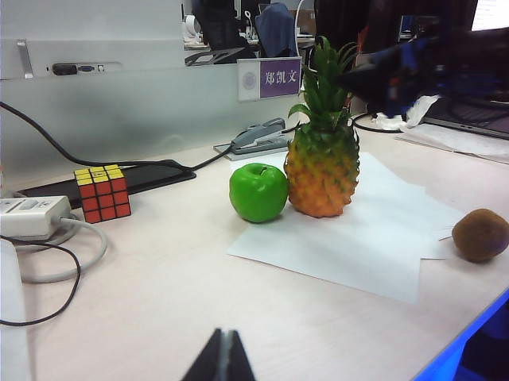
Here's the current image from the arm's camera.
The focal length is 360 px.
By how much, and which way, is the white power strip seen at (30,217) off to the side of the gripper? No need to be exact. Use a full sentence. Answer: The TCP must translate sideways to align with the white power strip seen at (30,217), by 25 centimetres left.
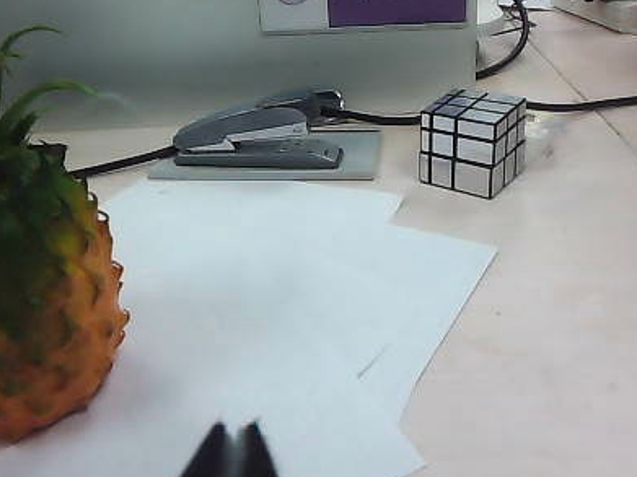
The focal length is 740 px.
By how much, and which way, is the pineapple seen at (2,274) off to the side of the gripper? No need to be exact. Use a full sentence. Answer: The TCP must translate sideways to align with the pineapple, by 11 centimetres left.
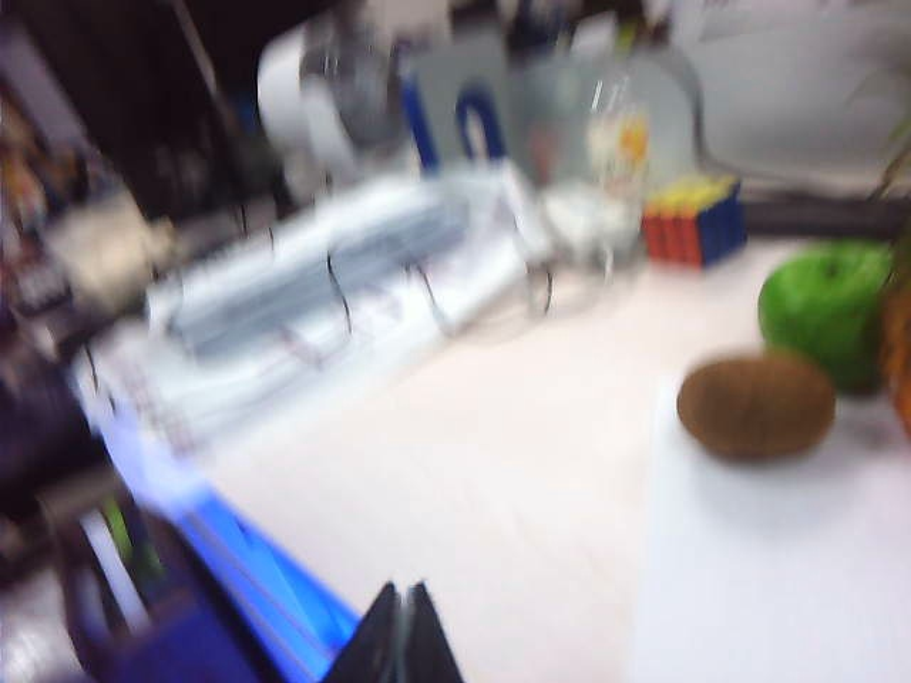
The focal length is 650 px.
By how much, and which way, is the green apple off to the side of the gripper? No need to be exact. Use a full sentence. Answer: The TCP must translate sideways to align with the green apple, by 18 centimetres right.
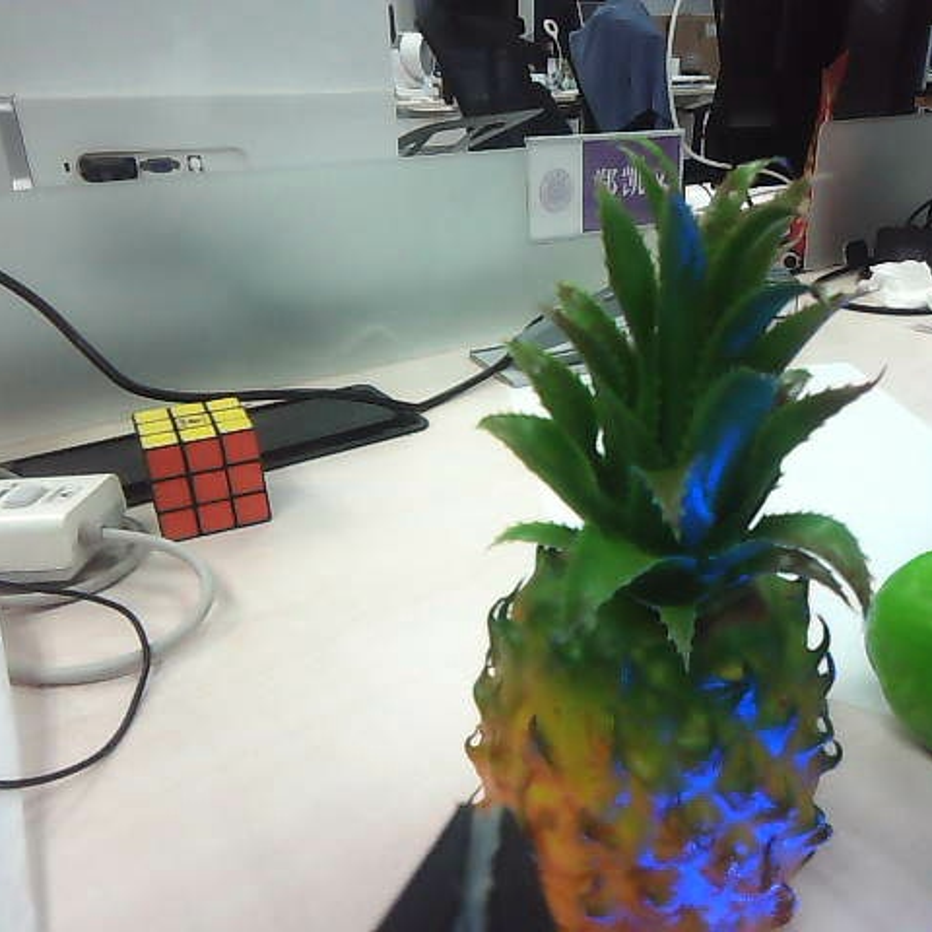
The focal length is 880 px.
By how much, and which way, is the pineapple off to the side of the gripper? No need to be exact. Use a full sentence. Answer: The TCP must translate sideways to align with the pineapple, by 3 centimetres right.
